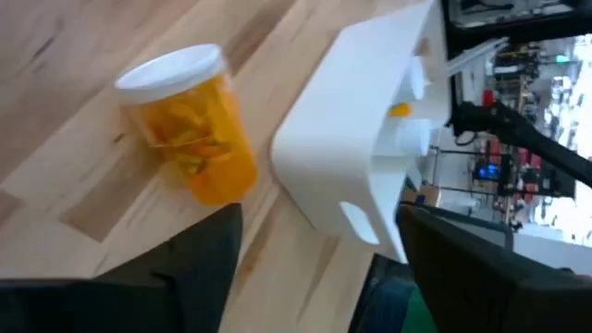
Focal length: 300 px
Seen from the wrist camera, the white cap at (x=165, y=77) sits off the gripper axis vertically, at 5 centimetres up.
From where the picture was taken, the white cap at (x=165, y=77) is about 11 centimetres away.
The lateral correction needed for the white cap at (x=165, y=77) is to the left.
